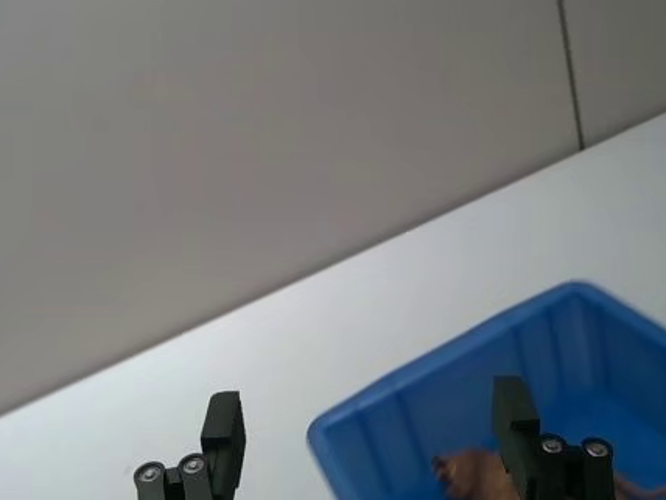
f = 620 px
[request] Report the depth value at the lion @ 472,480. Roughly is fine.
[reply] It's roughly 31 cm from the lens.
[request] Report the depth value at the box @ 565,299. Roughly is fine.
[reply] It's roughly 34 cm from the lens.
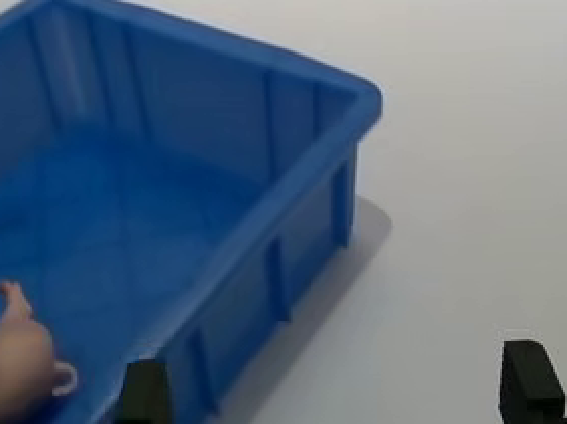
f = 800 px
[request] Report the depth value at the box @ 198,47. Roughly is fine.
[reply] It's roughly 33 cm from the lens.
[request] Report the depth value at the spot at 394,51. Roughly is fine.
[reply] It's roughly 45 cm from the lens.
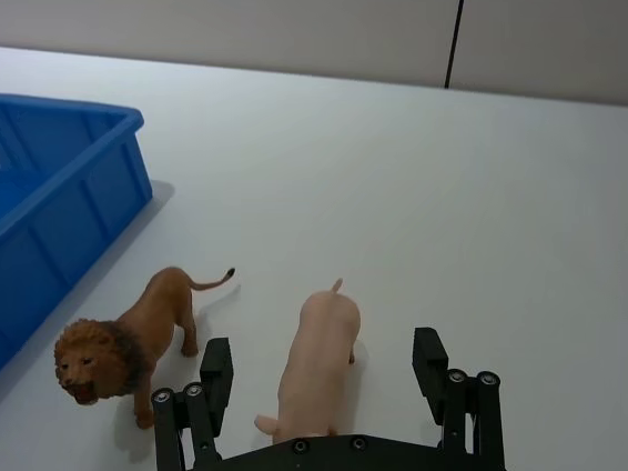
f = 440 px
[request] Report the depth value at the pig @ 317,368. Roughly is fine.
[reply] It's roughly 19 cm from the lens.
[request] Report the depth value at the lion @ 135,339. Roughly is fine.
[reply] It's roughly 19 cm from the lens.
